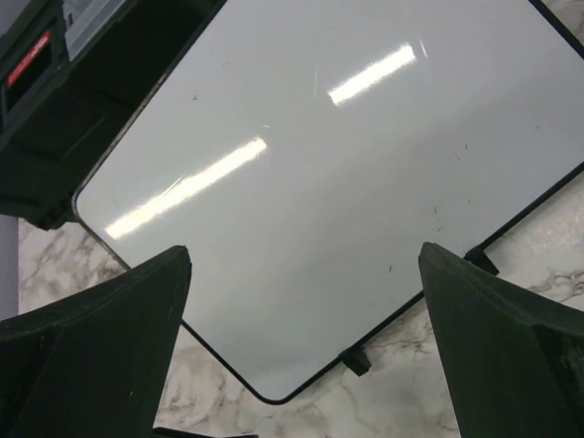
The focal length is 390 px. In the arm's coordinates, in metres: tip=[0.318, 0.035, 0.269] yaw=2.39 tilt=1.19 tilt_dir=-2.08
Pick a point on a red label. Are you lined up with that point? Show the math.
Red label: pixel (45, 39)
Where the gripper would land if lowered vertically: (452, 280)
Offset right in the picture ≈ -0.357 m
Offset up in the picture ≈ 0.259 m
Picture right, in the arm's axes = (cos(yaw), sin(yaw)) = (cos(2.39), sin(2.39)) = (-0.731, 0.683)
Picture up, in the arm's axes = (-sin(yaw), cos(yaw)) = (-0.683, -0.731)
Move = offset right * picture right + offset up * picture up = -0.357 * (-0.731, 0.683) + 0.259 * (-0.683, -0.731) = (0.084, -0.433) m
New position = tip + move = (0.318, 0.035) + (0.084, -0.433) = (0.402, -0.398) m
Length of the move = sqrt(0.084^2 + (-0.433)^2) = 0.441 m
Lined up (within 0.02 m)? 0.441 >= 0.02, so no
